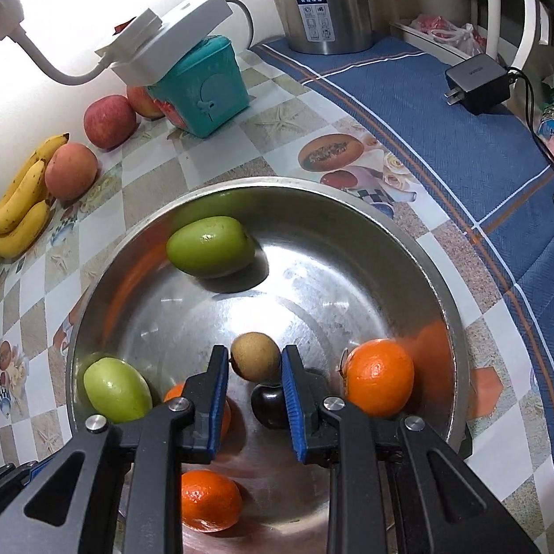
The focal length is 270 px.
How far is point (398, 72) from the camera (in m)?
0.199
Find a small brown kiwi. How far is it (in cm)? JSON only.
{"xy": [254, 351], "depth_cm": 12.2}
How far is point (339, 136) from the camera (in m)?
0.185
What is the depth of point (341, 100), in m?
0.201
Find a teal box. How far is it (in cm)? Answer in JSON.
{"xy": [203, 91], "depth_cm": 18.9}
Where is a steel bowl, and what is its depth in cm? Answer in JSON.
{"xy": [335, 278], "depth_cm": 14.9}
